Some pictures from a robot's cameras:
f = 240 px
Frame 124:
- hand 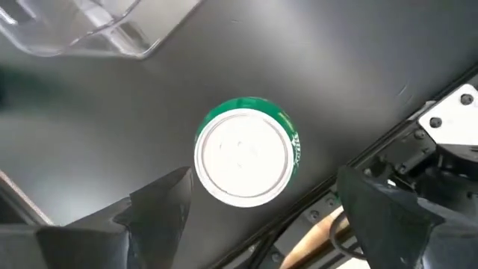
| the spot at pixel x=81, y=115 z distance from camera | 0.273 metres |
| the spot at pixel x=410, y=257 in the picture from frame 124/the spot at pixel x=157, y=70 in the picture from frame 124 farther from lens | The spot at pixel x=157, y=70 in the picture from frame 124 |
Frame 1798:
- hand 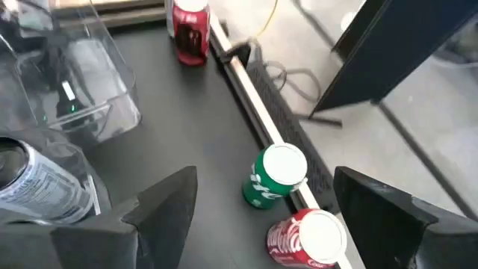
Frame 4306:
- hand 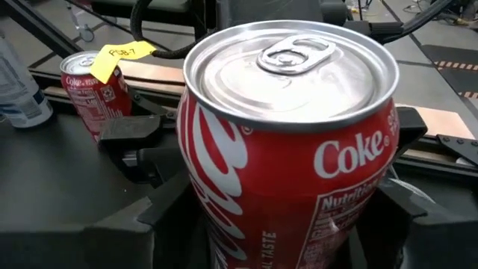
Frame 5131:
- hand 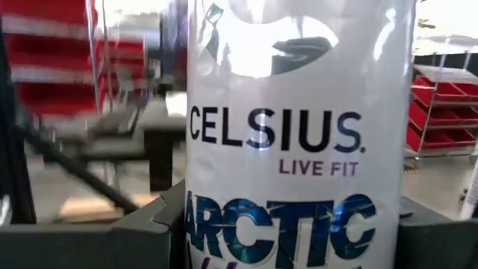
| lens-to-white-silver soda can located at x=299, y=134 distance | 0.054 metres |
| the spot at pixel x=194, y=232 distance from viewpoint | 0.063 metres |
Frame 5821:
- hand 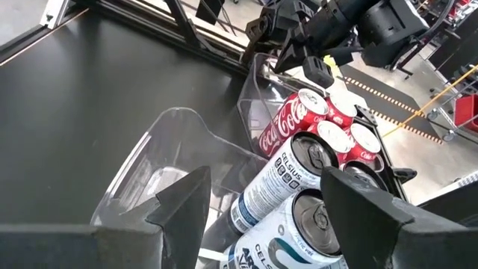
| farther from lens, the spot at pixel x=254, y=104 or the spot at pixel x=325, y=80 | The spot at pixel x=254, y=104 |
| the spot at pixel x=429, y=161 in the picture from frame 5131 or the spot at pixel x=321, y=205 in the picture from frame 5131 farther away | The spot at pixel x=429, y=161 in the picture from frame 5131 |
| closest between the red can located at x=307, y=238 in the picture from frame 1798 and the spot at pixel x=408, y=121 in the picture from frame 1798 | The red can located at x=307, y=238 in the picture from frame 1798 |
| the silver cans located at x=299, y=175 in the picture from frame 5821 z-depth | 0.224 metres |
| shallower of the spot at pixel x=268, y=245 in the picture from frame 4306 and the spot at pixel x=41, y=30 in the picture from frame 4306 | The spot at pixel x=268, y=245 in the picture from frame 4306 |
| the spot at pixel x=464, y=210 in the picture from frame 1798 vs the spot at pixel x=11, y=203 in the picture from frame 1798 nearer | The spot at pixel x=11, y=203 in the picture from frame 1798 |
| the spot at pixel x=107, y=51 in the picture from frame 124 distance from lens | 0.256 metres |
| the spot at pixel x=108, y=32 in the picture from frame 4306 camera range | 2.520 metres |
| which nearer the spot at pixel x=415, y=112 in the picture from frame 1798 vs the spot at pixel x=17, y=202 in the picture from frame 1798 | The spot at pixel x=17, y=202 in the picture from frame 1798 |
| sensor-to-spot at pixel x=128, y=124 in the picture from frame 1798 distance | 0.394 metres |
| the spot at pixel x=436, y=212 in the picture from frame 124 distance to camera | 0.064 metres |
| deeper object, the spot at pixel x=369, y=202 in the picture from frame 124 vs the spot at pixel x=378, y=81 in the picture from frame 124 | The spot at pixel x=378, y=81 in the picture from frame 124 |
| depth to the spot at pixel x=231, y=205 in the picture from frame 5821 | 0.334 metres |
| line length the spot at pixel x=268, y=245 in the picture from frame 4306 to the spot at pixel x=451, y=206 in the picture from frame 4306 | 0.357 metres |
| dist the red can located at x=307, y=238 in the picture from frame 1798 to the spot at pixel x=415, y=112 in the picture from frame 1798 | 1.853 metres |
